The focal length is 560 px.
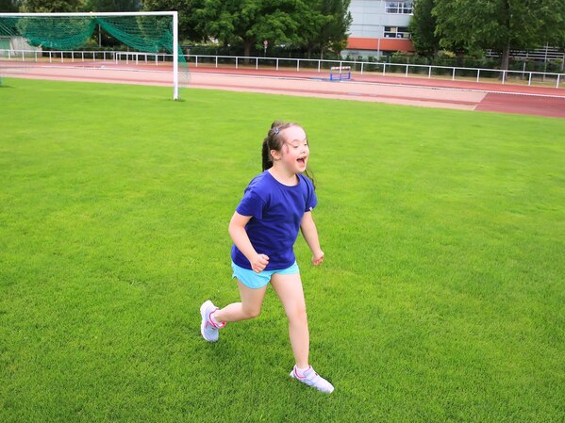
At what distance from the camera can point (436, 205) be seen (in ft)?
23.6

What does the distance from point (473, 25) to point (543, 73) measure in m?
8.43

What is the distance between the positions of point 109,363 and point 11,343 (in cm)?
70

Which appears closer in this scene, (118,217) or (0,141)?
(118,217)

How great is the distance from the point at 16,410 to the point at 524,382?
2.96 metres

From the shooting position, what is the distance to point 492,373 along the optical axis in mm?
3520

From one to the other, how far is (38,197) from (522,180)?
7.14 m

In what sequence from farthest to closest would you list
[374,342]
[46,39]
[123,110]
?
1. [46,39]
2. [123,110]
3. [374,342]

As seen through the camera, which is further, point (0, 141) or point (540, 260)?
point (0, 141)

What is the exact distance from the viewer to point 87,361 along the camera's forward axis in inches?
136

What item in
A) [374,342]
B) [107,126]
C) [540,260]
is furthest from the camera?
[107,126]

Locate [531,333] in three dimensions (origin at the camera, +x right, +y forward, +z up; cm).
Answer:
(180, 403, -89)

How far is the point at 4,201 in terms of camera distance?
21.7ft

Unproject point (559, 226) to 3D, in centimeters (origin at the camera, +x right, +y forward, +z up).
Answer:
(328, 661, -18)

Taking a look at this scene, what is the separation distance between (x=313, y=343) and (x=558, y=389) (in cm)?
153

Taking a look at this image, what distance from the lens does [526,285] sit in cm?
486

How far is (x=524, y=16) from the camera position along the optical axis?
3875cm

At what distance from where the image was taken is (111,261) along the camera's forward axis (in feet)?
16.3

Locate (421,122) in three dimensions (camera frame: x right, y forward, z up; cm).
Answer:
(390, 1569, 252)

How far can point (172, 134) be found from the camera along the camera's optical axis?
38.9 feet

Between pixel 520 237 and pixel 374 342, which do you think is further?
pixel 520 237

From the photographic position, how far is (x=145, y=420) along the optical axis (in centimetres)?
297

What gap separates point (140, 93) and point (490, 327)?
19.3 meters
